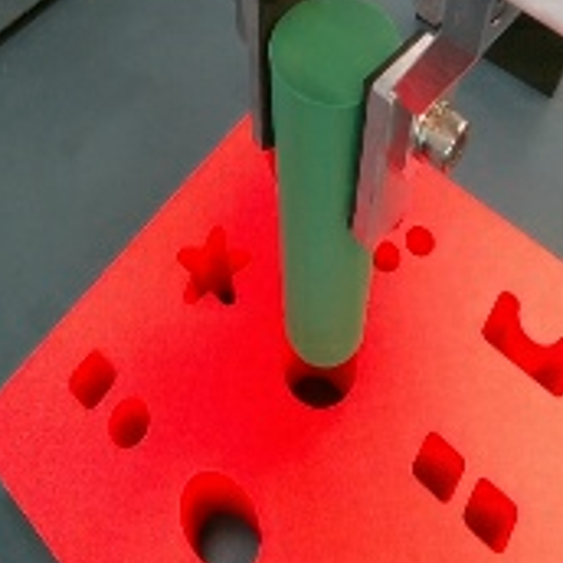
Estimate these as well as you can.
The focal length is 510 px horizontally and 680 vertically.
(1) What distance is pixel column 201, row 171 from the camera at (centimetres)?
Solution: 28.3 centimetres
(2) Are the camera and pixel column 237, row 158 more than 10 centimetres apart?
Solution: Yes
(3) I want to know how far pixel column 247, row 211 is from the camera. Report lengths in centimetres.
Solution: 27.2 centimetres
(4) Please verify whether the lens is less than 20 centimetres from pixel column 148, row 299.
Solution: No
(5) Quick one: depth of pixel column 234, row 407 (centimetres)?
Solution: 22.8 centimetres
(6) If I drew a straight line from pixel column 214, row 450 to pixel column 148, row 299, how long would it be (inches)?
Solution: 2.6 inches
